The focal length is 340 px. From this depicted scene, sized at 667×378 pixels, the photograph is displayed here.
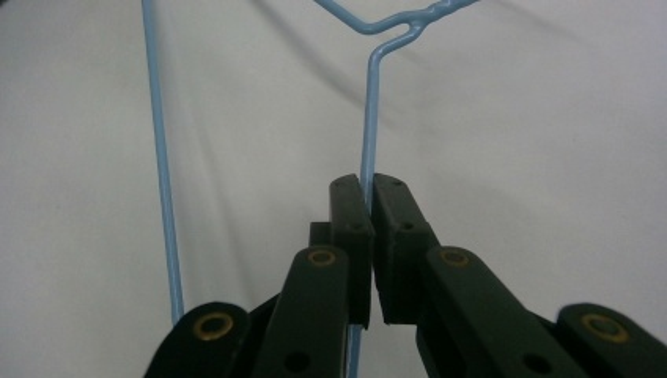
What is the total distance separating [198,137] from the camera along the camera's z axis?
171mm

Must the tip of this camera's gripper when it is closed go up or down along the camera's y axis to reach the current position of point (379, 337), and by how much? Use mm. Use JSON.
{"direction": "down", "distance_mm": 55}

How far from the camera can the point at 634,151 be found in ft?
0.482

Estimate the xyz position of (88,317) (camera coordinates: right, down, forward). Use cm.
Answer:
(-11.2, 5.9, 15.5)

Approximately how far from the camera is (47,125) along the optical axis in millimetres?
182

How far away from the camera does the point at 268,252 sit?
153mm

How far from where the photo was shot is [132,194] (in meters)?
0.167

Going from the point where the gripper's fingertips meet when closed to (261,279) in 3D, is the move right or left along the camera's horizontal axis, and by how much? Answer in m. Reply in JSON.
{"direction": "left", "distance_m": 0.040}

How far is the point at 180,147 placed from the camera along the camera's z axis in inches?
6.72

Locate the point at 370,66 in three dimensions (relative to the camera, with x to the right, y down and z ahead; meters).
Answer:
(0.018, -0.059, 0.166)

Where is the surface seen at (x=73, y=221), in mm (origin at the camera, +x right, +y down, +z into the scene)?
(-128, 16, 167)

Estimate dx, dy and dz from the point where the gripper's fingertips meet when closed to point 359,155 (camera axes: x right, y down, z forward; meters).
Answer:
(0.004, -0.022, 0.047)

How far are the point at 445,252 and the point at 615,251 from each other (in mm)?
116

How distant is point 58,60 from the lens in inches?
7.52

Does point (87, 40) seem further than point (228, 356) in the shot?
Yes

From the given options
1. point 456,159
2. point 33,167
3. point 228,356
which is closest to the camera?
point 228,356

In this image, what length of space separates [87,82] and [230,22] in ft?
0.279

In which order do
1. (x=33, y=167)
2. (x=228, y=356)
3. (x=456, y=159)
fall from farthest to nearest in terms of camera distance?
(x=33, y=167), (x=456, y=159), (x=228, y=356)

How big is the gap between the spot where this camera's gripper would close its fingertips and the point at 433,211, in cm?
5.2

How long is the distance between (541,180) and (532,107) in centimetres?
3.5

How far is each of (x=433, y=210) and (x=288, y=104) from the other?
0.282ft

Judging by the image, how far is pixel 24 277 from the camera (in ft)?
0.534

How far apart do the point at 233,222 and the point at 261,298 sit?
37mm

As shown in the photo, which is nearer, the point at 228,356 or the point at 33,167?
the point at 228,356

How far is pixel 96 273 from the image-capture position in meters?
0.160

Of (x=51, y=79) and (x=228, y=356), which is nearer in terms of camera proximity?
(x=228, y=356)

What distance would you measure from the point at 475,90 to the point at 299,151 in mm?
89
